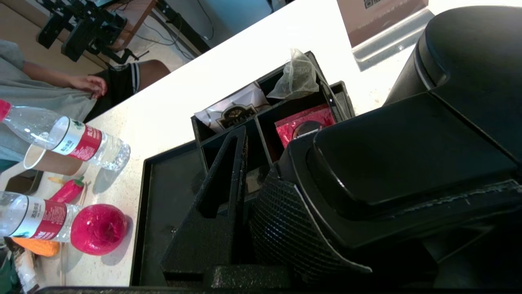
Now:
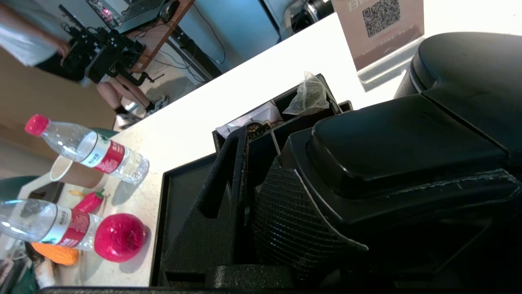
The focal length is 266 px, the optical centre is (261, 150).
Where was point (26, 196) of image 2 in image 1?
[6, 183]
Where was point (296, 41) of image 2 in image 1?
[287, 13]
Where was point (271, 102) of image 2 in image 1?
[255, 84]
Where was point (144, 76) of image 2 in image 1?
[128, 54]
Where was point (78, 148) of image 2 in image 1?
[49, 134]
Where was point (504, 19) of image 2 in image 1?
out of view
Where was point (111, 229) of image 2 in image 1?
[88, 222]
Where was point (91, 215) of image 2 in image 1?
[69, 206]
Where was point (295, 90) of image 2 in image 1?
[281, 70]
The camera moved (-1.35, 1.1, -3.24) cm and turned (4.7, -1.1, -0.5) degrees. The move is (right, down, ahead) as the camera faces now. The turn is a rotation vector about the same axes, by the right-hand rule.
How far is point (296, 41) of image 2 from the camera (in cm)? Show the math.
Same point in image 1: (287, 13)
Lens distortion: small
Without the rotation = (287, 13) rotated by (-4.7, 1.1, 0.5) degrees = (292, 40)
Disparity in x = 292 - 296 = -4 px, too small to triangulate
Depth: about 54.4 cm
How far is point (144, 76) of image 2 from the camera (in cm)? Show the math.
Same point in image 1: (128, 54)
Lens distortion: small
Without the rotation = (128, 54) rotated by (-4.7, 1.1, 0.5) degrees = (138, 78)
Disparity in x = 138 - 144 = -6 px, too small to triangulate
Depth: about 115.8 cm
